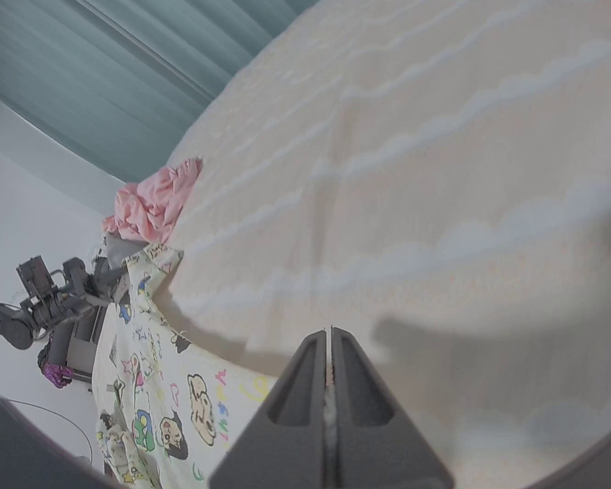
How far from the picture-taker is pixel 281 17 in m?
0.91

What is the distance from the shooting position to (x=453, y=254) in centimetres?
9.3

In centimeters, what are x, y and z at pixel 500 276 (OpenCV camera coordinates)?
(7.5, 1.5, 7.6)

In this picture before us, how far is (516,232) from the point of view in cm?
7.5

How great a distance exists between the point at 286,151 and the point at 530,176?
213 millimetres

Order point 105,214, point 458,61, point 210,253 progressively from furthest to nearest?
point 105,214
point 210,253
point 458,61

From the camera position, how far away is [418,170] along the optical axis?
11.8 centimetres

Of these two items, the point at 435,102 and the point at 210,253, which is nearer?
the point at 435,102

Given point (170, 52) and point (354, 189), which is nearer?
point (354, 189)

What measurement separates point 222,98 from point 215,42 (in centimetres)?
56.6

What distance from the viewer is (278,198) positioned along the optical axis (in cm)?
21.2

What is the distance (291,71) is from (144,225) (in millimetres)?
445

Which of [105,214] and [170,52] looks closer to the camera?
[170,52]

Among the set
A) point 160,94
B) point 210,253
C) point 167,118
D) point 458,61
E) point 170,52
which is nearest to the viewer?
point 458,61

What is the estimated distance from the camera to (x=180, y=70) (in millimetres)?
1181

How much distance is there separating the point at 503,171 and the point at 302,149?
0.559 ft

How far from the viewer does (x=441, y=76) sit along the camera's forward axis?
12.4cm

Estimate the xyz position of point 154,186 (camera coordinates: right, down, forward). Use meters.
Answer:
(-0.358, -0.125, 0.501)

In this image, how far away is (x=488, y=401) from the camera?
0.07 meters

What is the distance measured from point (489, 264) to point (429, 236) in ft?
0.10

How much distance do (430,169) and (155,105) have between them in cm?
198.3

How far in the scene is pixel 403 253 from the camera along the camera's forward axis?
11.1 centimetres

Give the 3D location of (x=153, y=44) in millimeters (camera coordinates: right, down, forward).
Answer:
(-963, -1166, 1000)
